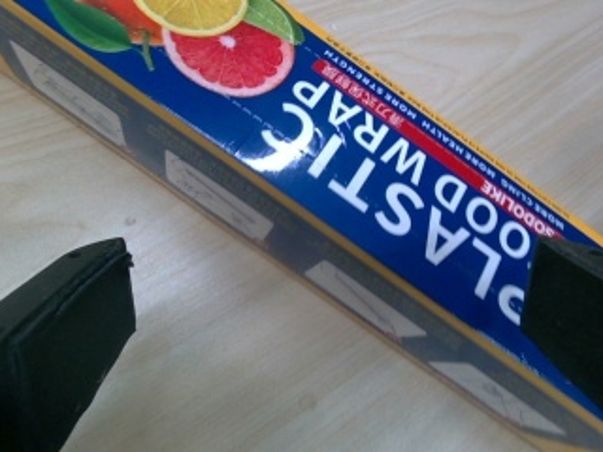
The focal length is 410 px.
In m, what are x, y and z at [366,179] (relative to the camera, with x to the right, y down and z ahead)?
(0.017, -0.012, 0.110)

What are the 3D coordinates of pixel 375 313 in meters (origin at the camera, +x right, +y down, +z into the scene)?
(0.024, 0.028, 0.133)

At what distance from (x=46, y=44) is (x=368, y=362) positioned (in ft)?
0.457

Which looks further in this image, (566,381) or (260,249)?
(260,249)

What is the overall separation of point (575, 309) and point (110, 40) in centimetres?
12.0

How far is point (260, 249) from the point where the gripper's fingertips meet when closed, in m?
0.036

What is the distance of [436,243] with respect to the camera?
110mm

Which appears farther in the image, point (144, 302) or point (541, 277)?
point (144, 302)

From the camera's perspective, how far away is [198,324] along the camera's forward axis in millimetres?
132

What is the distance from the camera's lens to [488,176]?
0.121m

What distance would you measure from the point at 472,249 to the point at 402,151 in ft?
0.107

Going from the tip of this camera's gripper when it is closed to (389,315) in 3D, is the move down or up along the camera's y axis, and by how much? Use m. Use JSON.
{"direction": "down", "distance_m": 0.020}

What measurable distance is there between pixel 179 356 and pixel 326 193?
7.0 cm

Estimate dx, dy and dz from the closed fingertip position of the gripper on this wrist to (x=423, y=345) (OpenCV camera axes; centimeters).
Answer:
(3.4, 3.1, 1.9)

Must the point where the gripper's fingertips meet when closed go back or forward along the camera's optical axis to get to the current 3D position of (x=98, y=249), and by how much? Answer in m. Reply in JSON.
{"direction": "back", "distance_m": 0.034}

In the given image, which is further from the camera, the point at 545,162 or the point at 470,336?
the point at 545,162

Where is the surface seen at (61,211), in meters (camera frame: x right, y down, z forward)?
(-0.078, -0.005, 0.129)

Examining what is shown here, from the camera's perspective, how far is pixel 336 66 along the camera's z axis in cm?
11.8

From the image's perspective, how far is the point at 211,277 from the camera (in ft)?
0.452

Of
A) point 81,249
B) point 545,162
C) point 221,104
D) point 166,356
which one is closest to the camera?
point 81,249

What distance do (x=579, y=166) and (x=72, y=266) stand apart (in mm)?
233

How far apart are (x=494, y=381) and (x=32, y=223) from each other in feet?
0.495

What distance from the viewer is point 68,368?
6.5cm

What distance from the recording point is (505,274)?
0.358 feet

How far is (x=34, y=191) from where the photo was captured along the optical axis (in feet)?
0.422

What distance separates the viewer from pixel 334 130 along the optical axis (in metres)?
0.111

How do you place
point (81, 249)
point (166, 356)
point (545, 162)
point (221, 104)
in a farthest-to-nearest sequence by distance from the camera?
1. point (545, 162)
2. point (166, 356)
3. point (221, 104)
4. point (81, 249)
